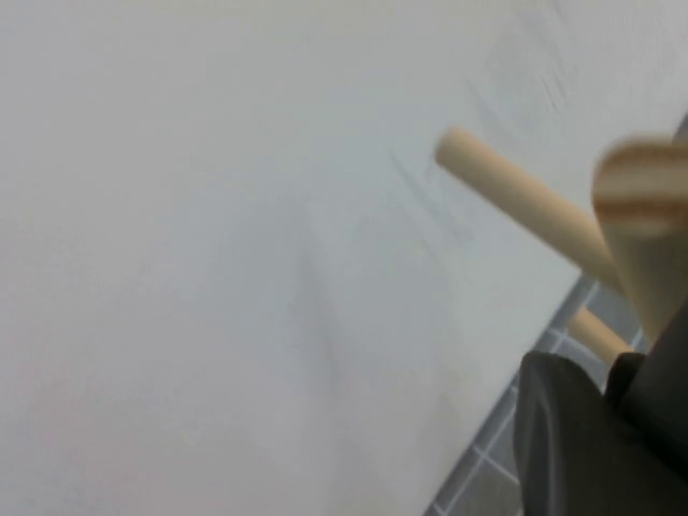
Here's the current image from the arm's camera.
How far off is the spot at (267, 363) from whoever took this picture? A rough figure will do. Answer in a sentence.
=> It's roughly 354 millimetres from the lens.
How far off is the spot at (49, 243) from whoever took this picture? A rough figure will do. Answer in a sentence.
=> It's roughly 262 millimetres from the lens.
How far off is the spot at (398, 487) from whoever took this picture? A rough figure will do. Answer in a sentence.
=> It's roughly 475 millimetres from the lens.
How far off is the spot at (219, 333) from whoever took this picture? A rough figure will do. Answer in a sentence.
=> It's roughly 327 millimetres from the lens.
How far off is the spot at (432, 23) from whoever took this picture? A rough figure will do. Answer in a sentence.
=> It's roughly 329 millimetres from the lens.
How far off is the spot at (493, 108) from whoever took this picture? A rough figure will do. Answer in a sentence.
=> It's roughly 379 millimetres from the lens.
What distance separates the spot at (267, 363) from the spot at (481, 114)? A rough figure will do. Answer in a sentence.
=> I get 185 millimetres.
